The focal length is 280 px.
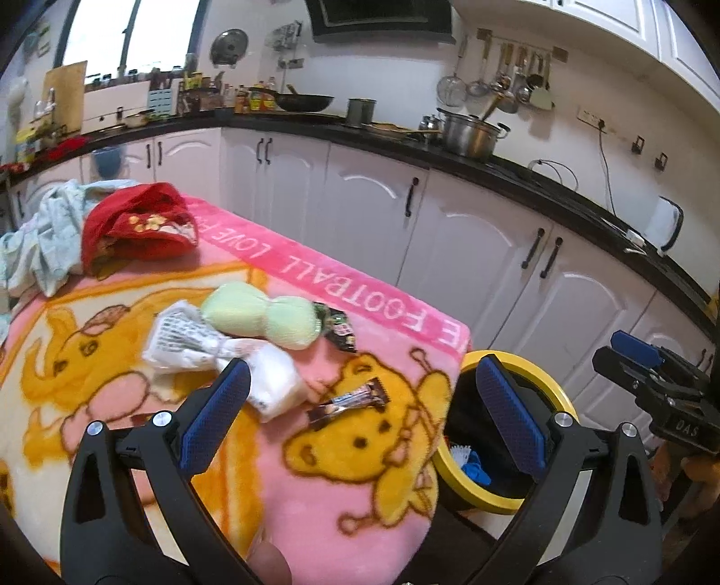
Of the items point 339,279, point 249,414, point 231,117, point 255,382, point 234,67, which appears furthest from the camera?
point 234,67

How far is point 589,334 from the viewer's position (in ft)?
1.991

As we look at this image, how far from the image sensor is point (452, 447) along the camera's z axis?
1.611 ft

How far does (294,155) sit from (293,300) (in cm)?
92.5

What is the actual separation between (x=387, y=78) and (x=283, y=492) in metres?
1.617

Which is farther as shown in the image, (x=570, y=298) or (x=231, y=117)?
(x=231, y=117)

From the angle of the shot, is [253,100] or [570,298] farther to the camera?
[253,100]

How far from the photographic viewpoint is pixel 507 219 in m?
0.664

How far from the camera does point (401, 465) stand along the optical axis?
204mm

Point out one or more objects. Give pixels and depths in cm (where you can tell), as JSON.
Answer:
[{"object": "dark snack packet", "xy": [340, 331], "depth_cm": 30.8}, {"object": "brown candy wrapper", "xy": [349, 401], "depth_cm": 23.8}, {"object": "yellow-rimmed black bin", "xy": [522, 360], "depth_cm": 40.6}, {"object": "red cloth", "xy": [135, 225], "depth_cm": 29.9}, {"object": "pink cartoon blanket", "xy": [338, 473], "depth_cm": 19.1}, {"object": "pale blue cloth", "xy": [41, 234]}]

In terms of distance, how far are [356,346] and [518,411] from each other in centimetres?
25.3

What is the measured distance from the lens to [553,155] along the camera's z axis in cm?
88.2

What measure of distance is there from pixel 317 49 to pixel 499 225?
163.3 centimetres

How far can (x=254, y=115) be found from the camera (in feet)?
3.769

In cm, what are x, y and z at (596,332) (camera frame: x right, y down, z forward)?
(69.9, 13.6, 59.0)

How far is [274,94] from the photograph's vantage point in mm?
1050

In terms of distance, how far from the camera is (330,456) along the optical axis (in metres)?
0.202

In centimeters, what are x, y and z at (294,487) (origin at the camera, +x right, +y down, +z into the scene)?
(-5.2, 16.0, 17.3)
